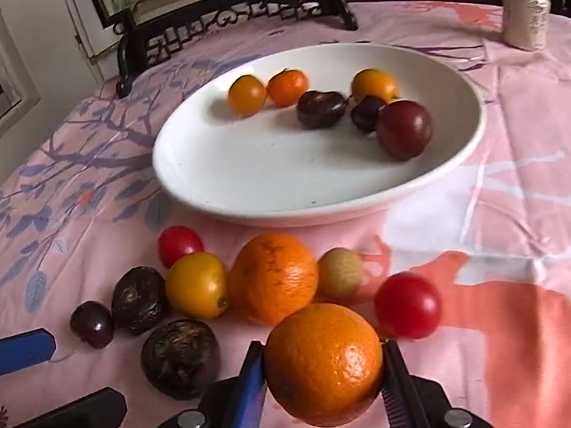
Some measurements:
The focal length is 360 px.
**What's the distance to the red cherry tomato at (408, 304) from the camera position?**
Around 15.4 cm.

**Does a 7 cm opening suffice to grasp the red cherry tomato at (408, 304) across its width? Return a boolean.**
True

